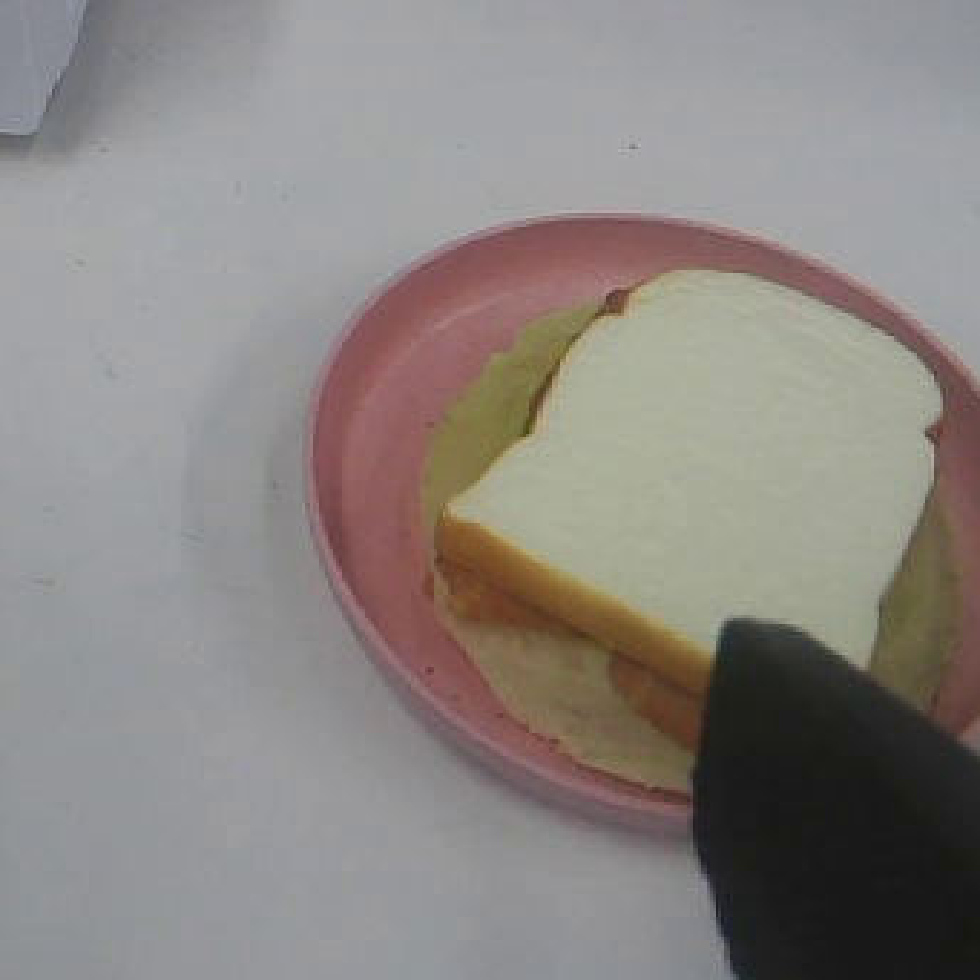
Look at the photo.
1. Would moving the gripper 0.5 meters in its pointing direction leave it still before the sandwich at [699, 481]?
no
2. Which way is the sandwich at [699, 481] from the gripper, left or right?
right
